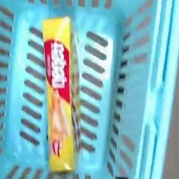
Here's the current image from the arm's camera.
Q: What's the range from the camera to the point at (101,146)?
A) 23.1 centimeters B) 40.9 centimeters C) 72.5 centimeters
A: B
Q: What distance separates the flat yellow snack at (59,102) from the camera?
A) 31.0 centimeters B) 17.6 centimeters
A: A
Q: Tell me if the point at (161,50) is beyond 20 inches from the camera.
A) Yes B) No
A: B
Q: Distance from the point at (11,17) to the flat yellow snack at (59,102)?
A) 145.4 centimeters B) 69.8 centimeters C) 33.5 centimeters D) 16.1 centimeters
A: D
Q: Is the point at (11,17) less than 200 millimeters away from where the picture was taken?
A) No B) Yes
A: A
